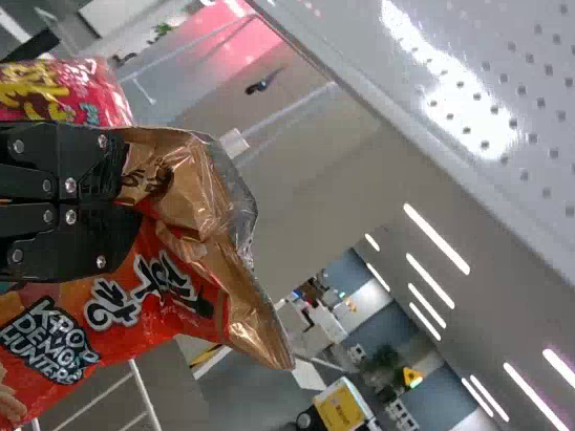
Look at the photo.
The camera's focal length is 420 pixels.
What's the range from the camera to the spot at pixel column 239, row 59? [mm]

Somewhere near 1831 millimeters.

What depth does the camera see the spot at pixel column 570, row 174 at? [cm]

Around 25.3 centimeters.

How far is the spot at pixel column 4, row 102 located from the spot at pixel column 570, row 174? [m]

Somewhere around 0.403 meters.

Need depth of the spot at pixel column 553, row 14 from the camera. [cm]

I'd say 30.1 centimeters.

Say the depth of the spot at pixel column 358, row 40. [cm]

Depth: 33.8 centimeters.

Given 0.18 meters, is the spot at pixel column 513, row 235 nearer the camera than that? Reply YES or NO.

NO

